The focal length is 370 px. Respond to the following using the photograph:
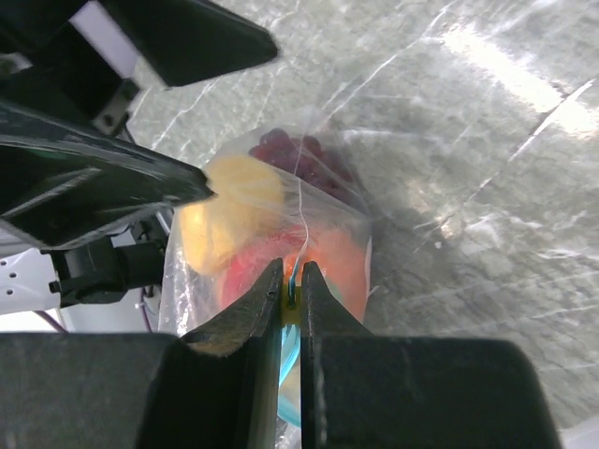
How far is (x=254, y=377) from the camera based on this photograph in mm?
62

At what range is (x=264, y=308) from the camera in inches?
3.67

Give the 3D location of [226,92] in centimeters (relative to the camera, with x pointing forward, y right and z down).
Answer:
(43.1, -9.5, -15.4)

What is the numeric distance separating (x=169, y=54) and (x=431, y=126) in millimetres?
188

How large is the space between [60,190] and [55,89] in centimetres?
5.5

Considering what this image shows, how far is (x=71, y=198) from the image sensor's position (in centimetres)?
14.2

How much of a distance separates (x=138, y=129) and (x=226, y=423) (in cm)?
61.4

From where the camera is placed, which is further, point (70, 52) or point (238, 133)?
point (238, 133)

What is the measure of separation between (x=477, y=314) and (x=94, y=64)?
11.29 inches

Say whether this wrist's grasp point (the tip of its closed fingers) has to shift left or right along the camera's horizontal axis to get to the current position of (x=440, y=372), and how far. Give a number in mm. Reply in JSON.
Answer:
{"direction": "right", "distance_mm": 17}

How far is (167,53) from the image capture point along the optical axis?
182 mm

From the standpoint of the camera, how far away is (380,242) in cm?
31.2

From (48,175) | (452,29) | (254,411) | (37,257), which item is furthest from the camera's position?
(37,257)

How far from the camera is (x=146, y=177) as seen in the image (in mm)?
120

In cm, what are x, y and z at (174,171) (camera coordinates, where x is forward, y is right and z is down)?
(11.9, -4.3, -1.7)

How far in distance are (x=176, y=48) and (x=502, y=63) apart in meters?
0.205

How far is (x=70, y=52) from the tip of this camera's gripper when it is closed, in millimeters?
151

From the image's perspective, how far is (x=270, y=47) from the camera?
16.5cm

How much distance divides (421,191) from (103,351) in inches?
10.90

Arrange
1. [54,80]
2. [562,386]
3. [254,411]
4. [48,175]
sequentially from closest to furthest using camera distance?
[254,411]
[48,175]
[54,80]
[562,386]

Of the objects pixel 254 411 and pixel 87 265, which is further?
pixel 87 265

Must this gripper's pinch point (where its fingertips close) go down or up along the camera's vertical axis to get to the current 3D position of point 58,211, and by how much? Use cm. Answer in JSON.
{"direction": "up", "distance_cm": 2.3}

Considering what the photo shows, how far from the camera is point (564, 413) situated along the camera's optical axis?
234mm

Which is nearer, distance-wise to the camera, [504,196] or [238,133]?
[504,196]

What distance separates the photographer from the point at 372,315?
1.061 feet

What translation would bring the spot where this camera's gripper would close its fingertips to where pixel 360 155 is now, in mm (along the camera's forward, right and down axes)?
(169, 52, -76)

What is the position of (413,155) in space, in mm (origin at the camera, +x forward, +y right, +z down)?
(287, 83, -52)
